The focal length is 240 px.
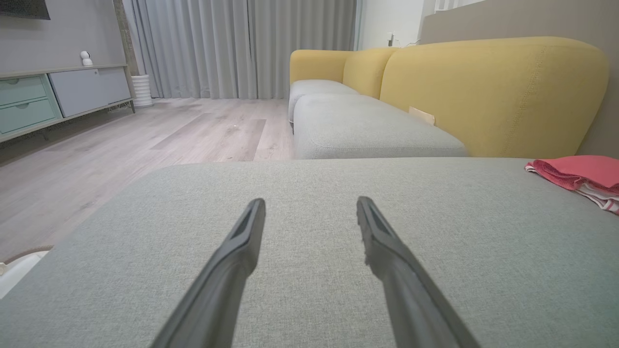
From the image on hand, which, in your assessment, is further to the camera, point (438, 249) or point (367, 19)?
point (367, 19)

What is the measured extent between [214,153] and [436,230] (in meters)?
1.50

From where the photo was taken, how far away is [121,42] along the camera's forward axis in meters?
2.74

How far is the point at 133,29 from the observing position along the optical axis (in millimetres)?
3108

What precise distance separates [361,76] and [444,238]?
200.7 centimetres

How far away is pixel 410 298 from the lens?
0.06 meters

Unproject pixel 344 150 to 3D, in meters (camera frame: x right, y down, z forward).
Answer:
(0.107, -0.105, 0.730)

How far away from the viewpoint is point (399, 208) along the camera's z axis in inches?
13.35

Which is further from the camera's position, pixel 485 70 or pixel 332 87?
pixel 332 87

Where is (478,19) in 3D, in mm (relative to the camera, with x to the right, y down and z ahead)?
(878, -856, 1176)

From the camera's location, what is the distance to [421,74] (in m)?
1.15

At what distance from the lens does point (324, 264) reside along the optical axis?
0.25m

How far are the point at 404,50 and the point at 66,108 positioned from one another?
2467 mm

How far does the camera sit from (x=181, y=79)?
3.52 metres

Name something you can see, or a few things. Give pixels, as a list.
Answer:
- garment (580, 174)

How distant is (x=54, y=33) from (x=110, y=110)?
91.3 centimetres

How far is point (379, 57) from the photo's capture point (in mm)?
1703

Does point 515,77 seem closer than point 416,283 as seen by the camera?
No
